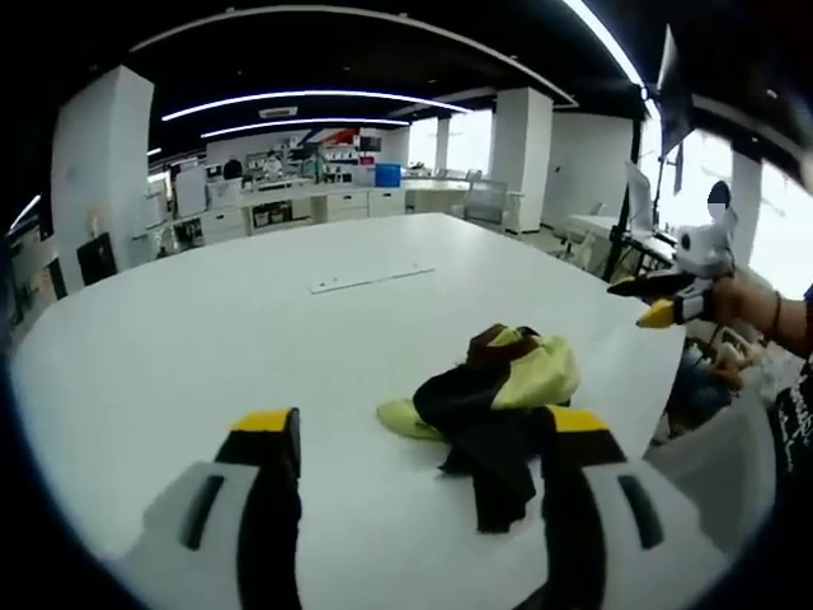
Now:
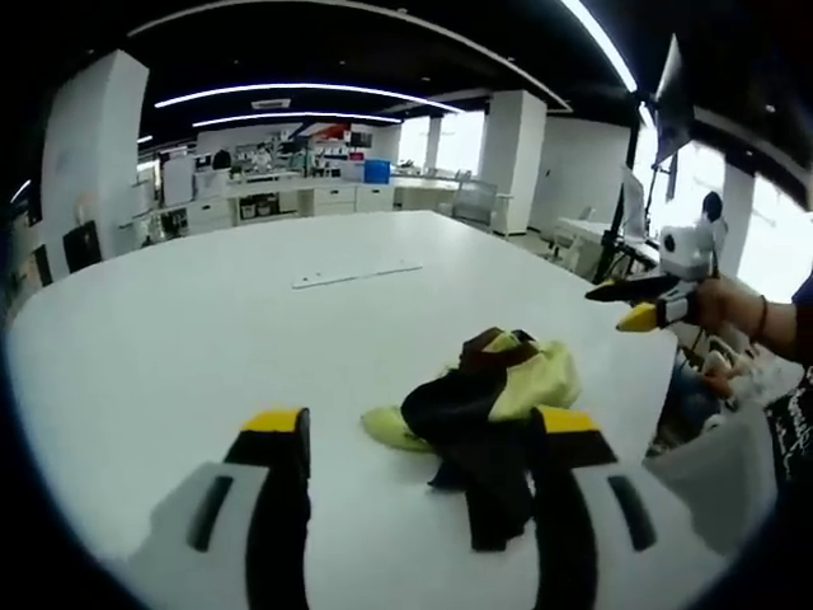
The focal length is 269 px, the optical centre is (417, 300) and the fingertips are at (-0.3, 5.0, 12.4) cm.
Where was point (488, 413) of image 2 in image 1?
[491, 402]
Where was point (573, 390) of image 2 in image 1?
[571, 381]
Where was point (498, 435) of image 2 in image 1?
[502, 424]
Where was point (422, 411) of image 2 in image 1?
[432, 401]
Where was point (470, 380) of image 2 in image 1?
[477, 374]
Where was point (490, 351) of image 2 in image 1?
[494, 345]
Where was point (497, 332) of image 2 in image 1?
[501, 328]
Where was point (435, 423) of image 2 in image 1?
[444, 413]
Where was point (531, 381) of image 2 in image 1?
[532, 373]
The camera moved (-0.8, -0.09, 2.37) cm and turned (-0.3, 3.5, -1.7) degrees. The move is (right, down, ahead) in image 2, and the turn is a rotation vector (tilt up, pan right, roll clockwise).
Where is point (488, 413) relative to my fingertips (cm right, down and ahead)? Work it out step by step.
Match in image 1: (491, 402)
Lens distortion: small
Corrected for the turn = (491, 402) rotated by (0.3, -3.5, 1.7) degrees = (471, 401)
Disparity in x = 471 - 488 = -17 px
Pixels from centre = 471 - 417 = 54 px
Depth = (focal length * move right - pixels from centre * move ahead) / disparity = (269 * (-0.8) - 54 * 2.37) / (-17) = (-215.2 - 127.98) / (-17) = -343.18 / (-17) = 20.2 cm
Right of the camera: about 5.9 cm
Down from the camera: about 9.3 cm
Offset = (right, down, depth) - fingertips = (5.9, 9.3, 20.2) - (-0.3, 5.0, 12.4) = (6.2, 4.3, 7.8) cm
Is that point where the fingertips would close? no
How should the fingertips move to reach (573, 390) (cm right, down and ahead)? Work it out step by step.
Match in image 1: (571, 381)
Lens distortion: large, but it mostly cancels out here
Corrected for the turn = (571, 381) rotated by (0.3, -3.5, 1.7) degrees = (547, 381)
Disparity in x = 547 - 573 = -26 px
Pixels from centre = 547 - 417 = 130 px
Depth = (focal length * move right - pixels from centre * move ahead) / disparity = (269 * (-0.8) - 130 * 2.37) / (-26) = (-215.2 - 308.1) / (-26) = -523.3 / (-26) = 20.1 cm
Right of the camera: about 14.0 cm
Down from the camera: about 8.1 cm
Offset = (right, down, depth) - fingertips = (14.0, 8.1, 20.1) - (-0.3, 5.0, 12.4) = (14.3, 3.1, 7.7) cm
Is that point where the fingertips would close? no
